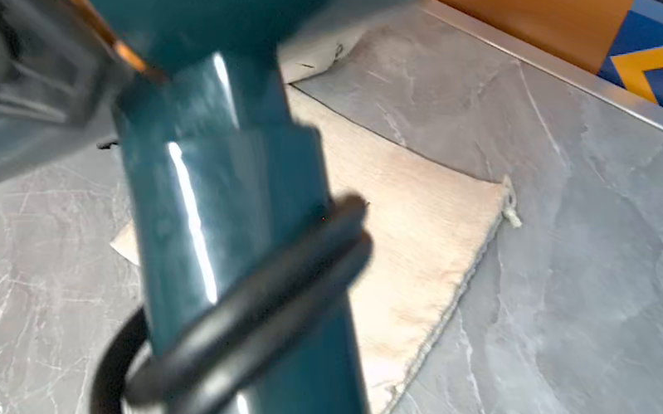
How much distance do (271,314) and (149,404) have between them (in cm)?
2.2

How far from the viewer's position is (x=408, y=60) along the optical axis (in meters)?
0.54

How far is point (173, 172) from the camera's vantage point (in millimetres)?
80

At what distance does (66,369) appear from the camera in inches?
15.51

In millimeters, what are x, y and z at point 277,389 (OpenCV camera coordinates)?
(-8, 24, 80)

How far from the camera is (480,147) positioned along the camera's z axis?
492 millimetres

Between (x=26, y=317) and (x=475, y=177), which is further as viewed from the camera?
(x=475, y=177)

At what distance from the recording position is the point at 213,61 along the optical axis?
8.0 cm

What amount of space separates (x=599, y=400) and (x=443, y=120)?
0.760ft

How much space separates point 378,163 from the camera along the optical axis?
47.5cm

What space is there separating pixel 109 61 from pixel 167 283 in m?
0.03

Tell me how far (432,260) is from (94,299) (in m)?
0.26

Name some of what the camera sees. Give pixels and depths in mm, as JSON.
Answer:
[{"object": "beige drawstring bag", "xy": [399, 218], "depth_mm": 449}]

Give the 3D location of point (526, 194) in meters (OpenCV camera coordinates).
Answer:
(0.152, -0.011, 0.468)

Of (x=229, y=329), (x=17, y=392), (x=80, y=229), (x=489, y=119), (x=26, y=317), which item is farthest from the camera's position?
(x=489, y=119)

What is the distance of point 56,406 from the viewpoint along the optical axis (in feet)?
1.25

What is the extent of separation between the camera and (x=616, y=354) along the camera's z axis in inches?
15.93

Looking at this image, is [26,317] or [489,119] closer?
[26,317]
